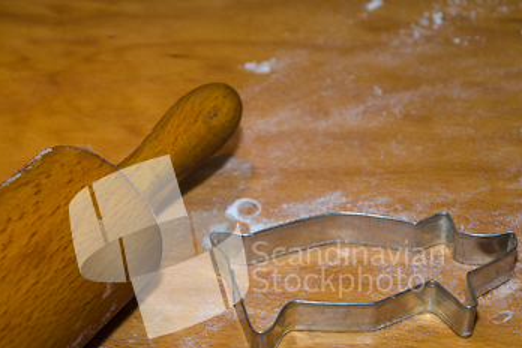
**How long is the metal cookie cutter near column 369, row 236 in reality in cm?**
8.6 cm

